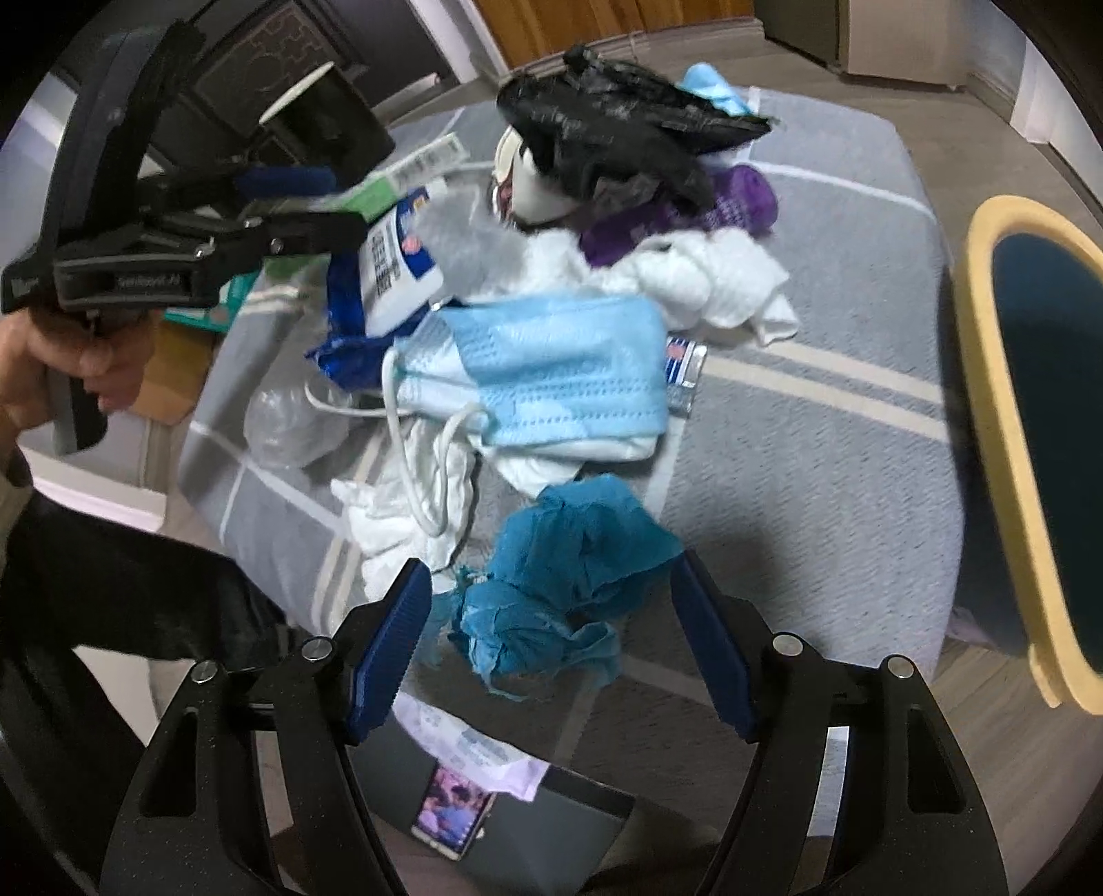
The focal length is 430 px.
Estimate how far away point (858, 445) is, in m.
0.121
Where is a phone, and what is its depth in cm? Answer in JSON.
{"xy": [453, 810], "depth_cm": 28.6}
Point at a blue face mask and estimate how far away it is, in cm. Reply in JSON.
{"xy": [538, 368], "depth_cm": 11.8}
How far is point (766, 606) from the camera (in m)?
0.119
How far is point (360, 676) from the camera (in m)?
0.067
